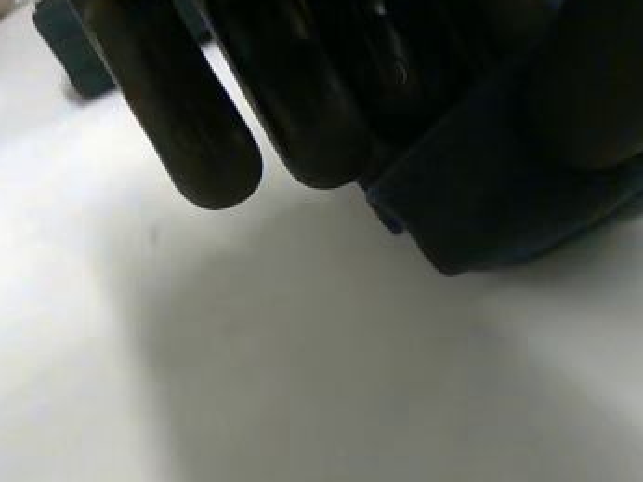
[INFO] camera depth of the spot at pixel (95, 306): 171 mm
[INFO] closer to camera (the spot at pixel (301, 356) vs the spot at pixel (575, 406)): the spot at pixel (575, 406)
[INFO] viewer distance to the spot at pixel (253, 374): 138 mm
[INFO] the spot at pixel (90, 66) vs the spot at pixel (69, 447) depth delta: 121 mm
